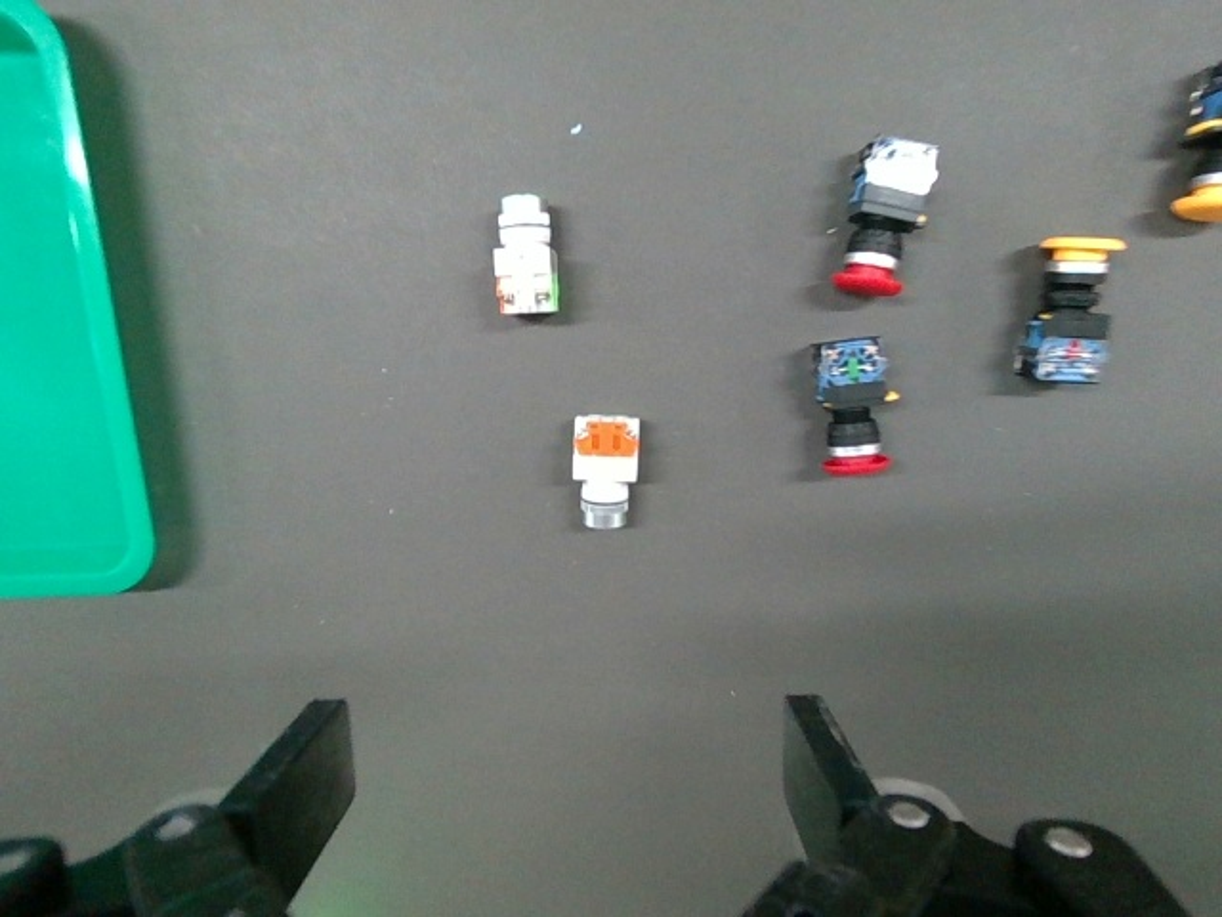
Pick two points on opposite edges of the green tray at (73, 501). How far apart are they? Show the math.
Physical span ~ 27.0 cm
Edge pixels: (76, 115), (76, 593)
Apparent span = 593 - 115 = 478 px
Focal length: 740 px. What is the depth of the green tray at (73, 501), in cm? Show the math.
Depth = focal length * physical span / apparent span = 740 * 27.0 / 478 = 41.8 cm
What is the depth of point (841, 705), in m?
0.477
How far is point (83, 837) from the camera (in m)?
0.512
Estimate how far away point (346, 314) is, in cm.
43.3
